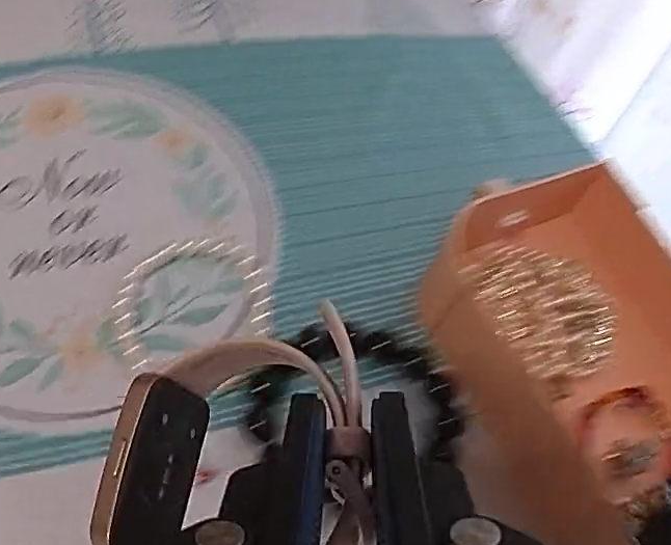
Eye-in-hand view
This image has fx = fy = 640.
real distance point (29, 350) to point (331, 135) ... 7.8 inches
real distance point (7, 187) to point (199, 344) ... 4.9 inches
real distance point (434, 31) to point (443, 187) ... 6.2 inches
point (142, 21) distance from lens ... 14.4 inches
point (29, 350) depth value ... 9.4 inches
